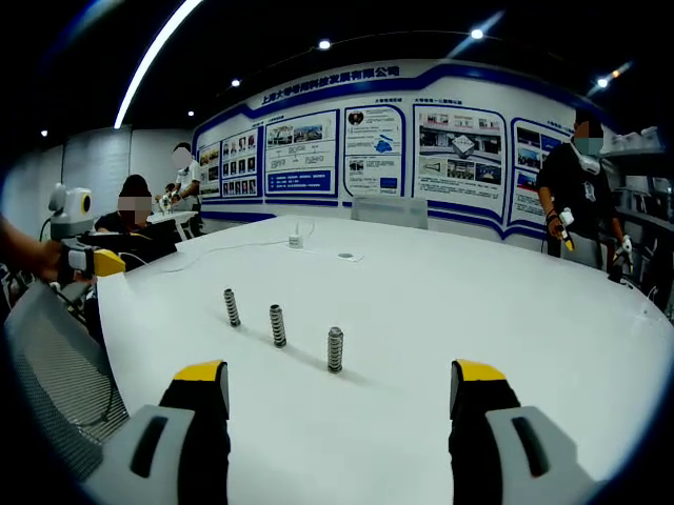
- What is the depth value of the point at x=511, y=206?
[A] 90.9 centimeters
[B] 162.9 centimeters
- B
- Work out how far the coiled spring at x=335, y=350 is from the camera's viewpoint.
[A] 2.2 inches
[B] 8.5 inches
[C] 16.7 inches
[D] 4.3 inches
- B
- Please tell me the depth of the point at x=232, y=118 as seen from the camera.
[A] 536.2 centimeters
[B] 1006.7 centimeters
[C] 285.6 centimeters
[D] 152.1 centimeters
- C
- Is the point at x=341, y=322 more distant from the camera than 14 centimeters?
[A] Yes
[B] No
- A
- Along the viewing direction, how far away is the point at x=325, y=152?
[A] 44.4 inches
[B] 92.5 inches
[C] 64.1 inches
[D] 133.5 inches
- B
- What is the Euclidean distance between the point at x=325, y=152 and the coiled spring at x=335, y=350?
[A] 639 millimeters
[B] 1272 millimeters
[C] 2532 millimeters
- C
